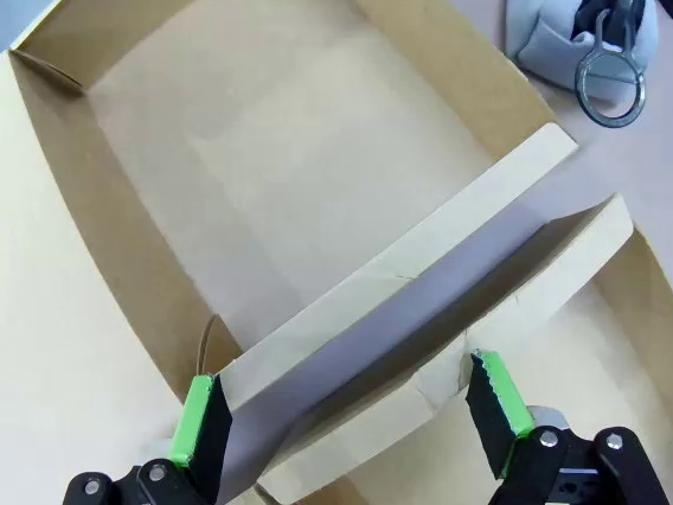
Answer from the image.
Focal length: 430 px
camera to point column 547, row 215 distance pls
23.5 cm
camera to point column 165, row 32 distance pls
26.9 cm
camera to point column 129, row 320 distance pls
16.3 cm
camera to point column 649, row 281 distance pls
17.1 cm
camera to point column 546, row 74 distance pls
23.0 cm
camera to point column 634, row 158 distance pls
23.2 cm
